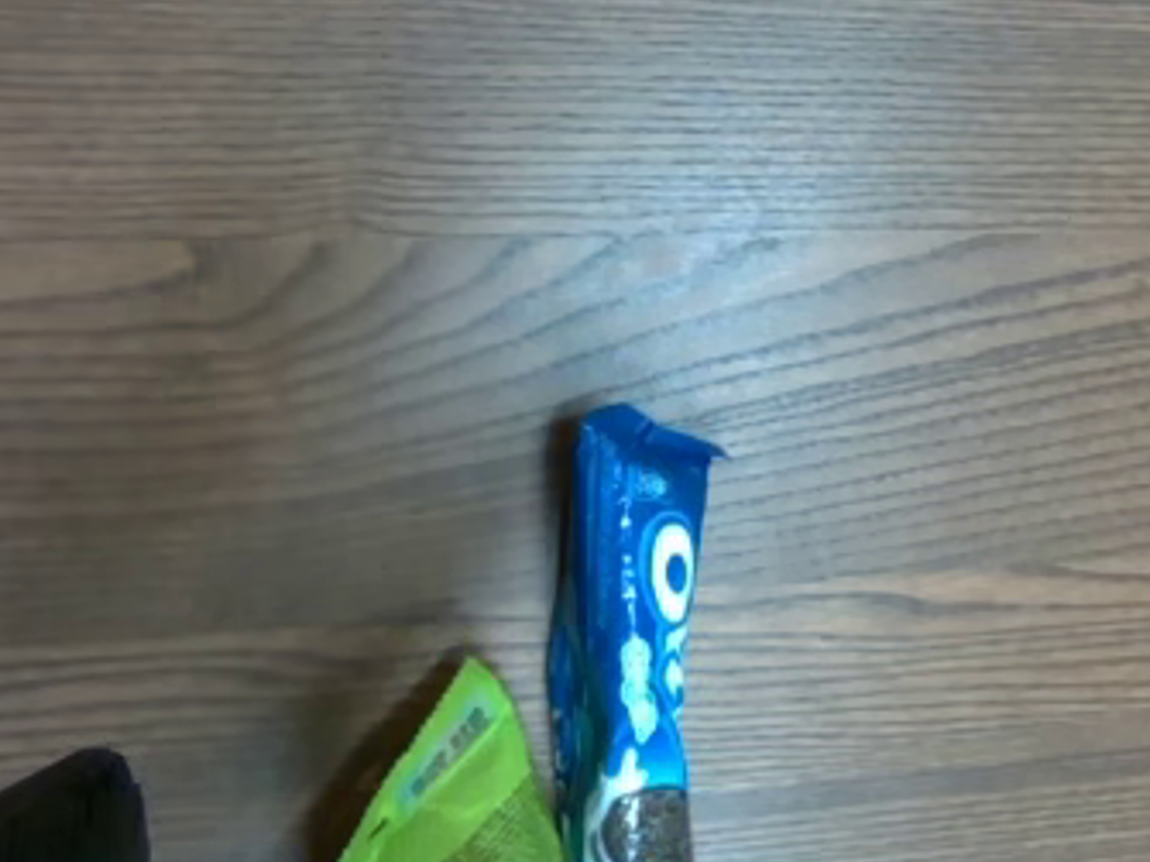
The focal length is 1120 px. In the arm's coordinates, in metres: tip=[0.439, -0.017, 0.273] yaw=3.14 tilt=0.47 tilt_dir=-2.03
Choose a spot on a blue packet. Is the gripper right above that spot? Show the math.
Blue packet: at (636, 465)
Spot straight below the gripper: (529, 491)
Error right in the picture: about 0.029 m
Error up in the picture: about 0.012 m
Picture right, in the arm's axes = (cos(yaw), sin(yaw)) = (cos(3.14), sin(3.14)) = (-1.000, 0.002)
Picture up, in the arm's axes = (-sin(yaw), cos(yaw)) = (-0.002, -1.000)
Move = error right * picture right + error up * picture up = 0.029 * (-1.000, 0.002) + 0.012 * (-0.002, -1.000) = (-0.029, -0.012) m
New position = tip + move = (0.439, -0.017) + (-0.029, -0.012) = (0.410, -0.029) m
Length of the move = sqrt((-0.029)^2 + (-0.012)^2) = 0.031 m
Lined up (within 0.02 m)? 0.031 >= 0.02, so no
